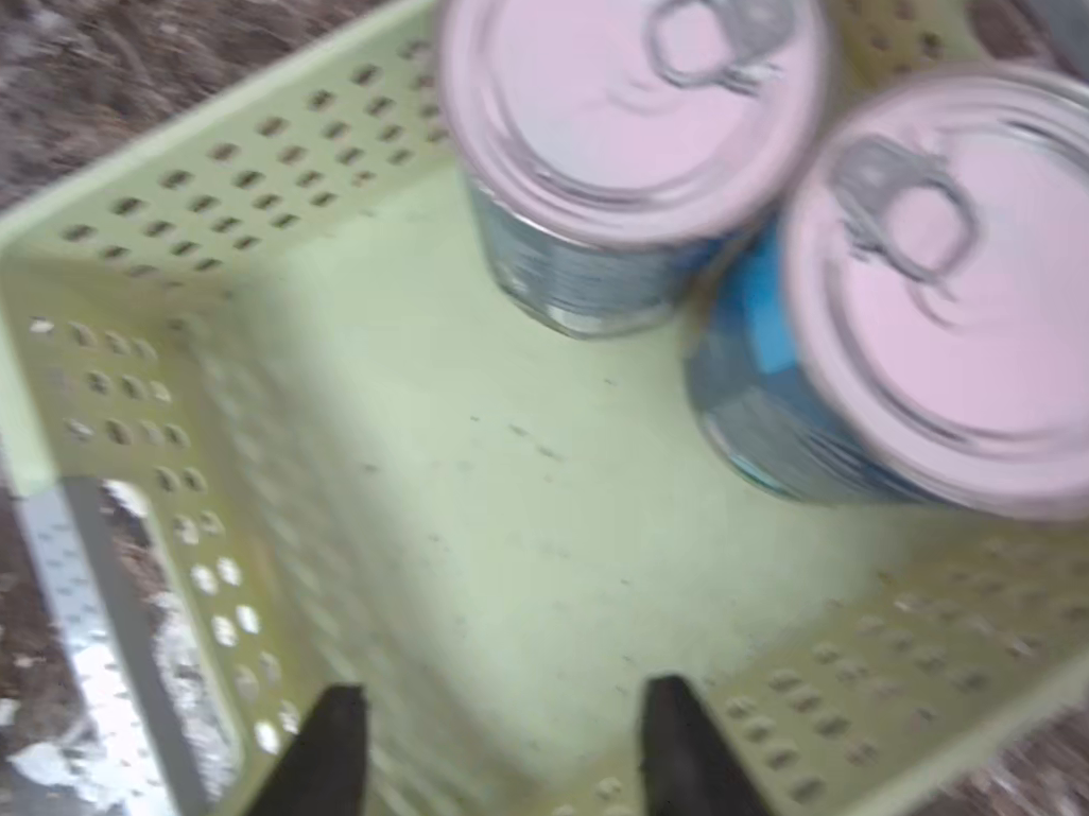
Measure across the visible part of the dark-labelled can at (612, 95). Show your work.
Physical span ≈ 8.3 cm
Edges: (456, 142), (830, 30)
Span in the image = √((830 - 456)² + (142 - 30)²) = 390 px
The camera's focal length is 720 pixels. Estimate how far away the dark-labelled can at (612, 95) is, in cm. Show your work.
Depth = focal length · physical span / span in the image = 720 · 8.3 / 390 = 15.3 cm
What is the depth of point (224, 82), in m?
0.28
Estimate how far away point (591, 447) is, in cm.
24.8
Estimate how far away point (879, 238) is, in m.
0.15
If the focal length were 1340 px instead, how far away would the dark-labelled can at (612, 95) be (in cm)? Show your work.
Depth = focal length · physical span / span in the image = 1340 · 8.3 / 390 = 28.5 cm
